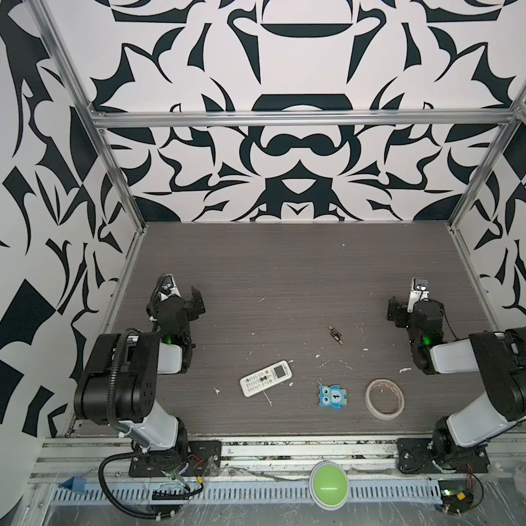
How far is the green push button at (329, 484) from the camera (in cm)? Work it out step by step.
Real span ≈ 8.7 cm
Edges: (308, 484), (350, 484)
Apparent span = 350 - 308 = 42 px
Focal length ≈ 330 px
Depth = focal length · real span / apparent span = 330 · 8.7 / 42 = 68.4 cm
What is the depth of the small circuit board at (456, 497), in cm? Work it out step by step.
Real span ≈ 6.9 cm
Edges: (440, 497), (473, 497)
Apparent span = 473 - 440 = 33 px
Depth = focal length · real span / apparent span = 330 · 6.9 / 33 = 69.0 cm
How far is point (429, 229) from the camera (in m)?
1.239
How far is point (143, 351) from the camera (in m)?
0.501
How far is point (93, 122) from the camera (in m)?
0.936
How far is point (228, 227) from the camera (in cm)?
122.3
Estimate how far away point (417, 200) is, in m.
1.203
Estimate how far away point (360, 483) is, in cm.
72.5
